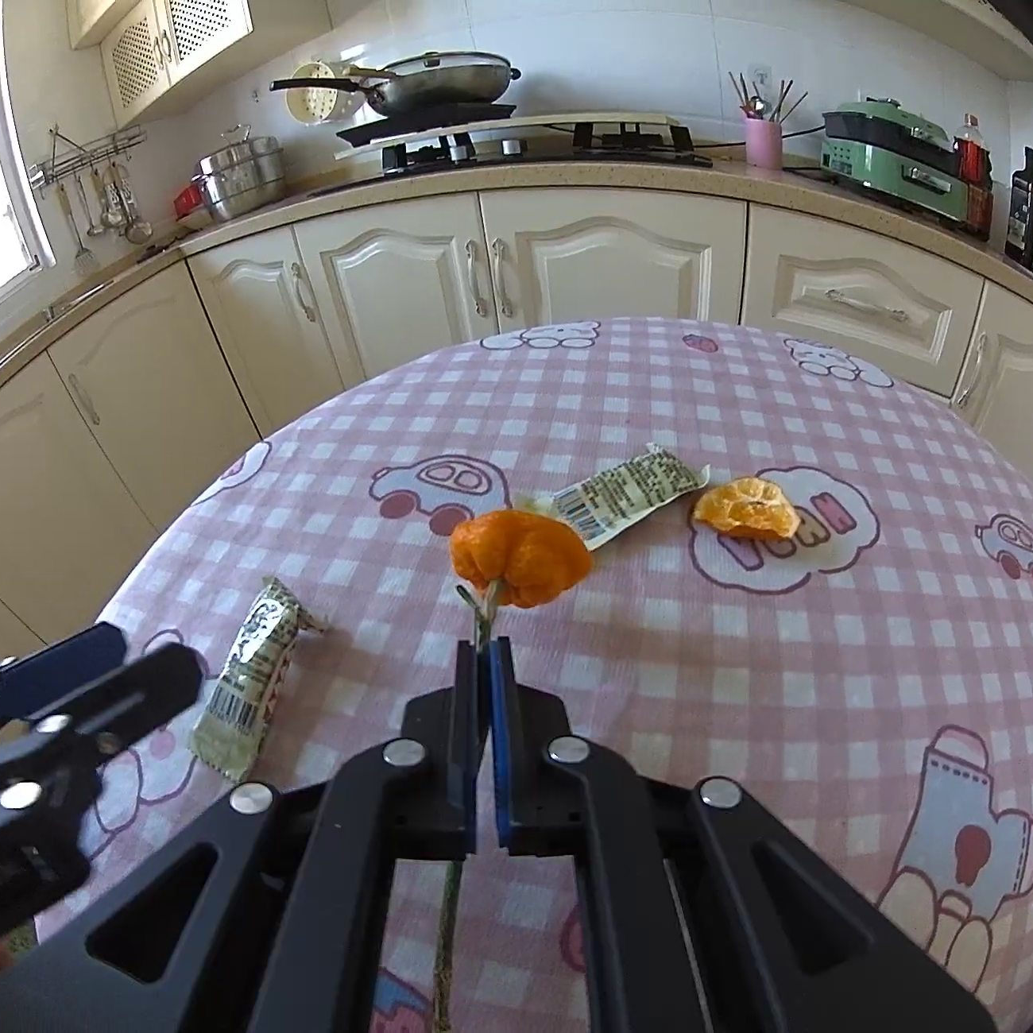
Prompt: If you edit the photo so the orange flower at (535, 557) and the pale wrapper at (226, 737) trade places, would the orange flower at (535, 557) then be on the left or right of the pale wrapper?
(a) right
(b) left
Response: b

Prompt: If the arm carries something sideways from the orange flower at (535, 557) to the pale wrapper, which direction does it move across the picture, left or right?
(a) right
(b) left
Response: b

